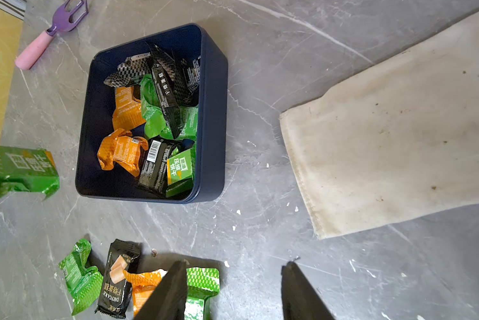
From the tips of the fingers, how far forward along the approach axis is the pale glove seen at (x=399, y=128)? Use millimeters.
122
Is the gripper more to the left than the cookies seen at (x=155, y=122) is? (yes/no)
No
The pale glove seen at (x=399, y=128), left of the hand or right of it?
right
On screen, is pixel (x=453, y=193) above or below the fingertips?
Above
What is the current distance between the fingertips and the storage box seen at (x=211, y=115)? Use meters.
0.175
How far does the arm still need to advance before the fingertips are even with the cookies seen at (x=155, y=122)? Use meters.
0.209
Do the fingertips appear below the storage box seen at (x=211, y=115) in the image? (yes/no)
Yes
